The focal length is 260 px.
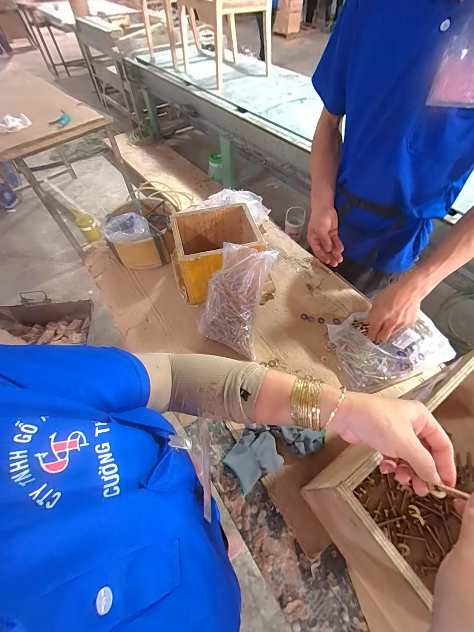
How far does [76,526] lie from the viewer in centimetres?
16.8

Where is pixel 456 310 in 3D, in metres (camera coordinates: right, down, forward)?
(1.434, -0.038, 1.727)

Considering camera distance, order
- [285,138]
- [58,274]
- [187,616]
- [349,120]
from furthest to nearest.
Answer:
[58,274] → [285,138] → [349,120] → [187,616]

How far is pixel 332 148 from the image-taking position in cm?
73.0

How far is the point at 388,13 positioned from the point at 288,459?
0.868m

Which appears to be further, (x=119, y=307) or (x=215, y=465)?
(x=119, y=307)

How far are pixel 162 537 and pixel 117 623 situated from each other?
49 millimetres

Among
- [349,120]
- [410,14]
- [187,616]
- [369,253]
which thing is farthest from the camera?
[369,253]

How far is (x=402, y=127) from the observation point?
530 millimetres

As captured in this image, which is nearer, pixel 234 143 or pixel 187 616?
pixel 187 616

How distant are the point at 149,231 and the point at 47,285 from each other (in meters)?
1.714

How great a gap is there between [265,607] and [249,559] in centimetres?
14.3

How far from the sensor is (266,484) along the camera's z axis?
0.507m

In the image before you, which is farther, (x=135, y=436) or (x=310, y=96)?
(x=310, y=96)

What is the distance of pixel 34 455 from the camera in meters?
0.176

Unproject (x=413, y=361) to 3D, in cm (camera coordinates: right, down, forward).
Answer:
(38.9, 9.9, 58.2)

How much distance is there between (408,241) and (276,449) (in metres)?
0.603

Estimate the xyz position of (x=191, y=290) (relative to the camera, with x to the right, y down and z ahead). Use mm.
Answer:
(-121, -69, 702)

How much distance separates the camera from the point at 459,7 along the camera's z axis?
1.356 feet

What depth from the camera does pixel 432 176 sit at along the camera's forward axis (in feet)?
1.836

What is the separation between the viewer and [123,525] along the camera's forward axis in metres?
0.186

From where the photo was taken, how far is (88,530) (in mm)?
171

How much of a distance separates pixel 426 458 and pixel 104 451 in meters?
0.282
